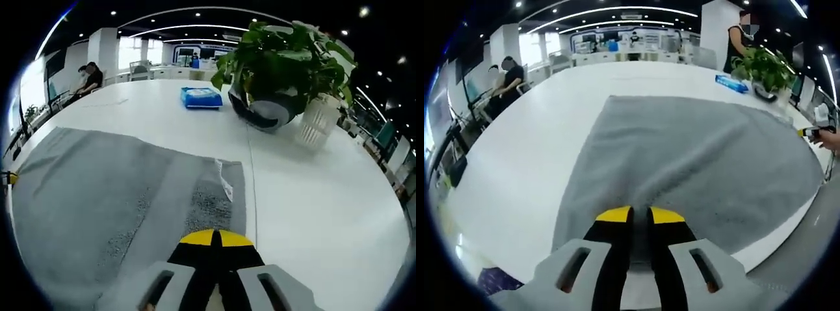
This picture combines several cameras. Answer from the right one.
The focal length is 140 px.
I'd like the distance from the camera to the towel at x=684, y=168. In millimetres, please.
164 mm
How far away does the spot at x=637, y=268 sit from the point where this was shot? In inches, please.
3.1 in
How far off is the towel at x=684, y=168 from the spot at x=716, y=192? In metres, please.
0.050 m
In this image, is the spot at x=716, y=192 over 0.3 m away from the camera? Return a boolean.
False
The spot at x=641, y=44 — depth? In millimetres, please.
2441 mm
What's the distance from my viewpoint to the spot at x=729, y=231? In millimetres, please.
100 mm
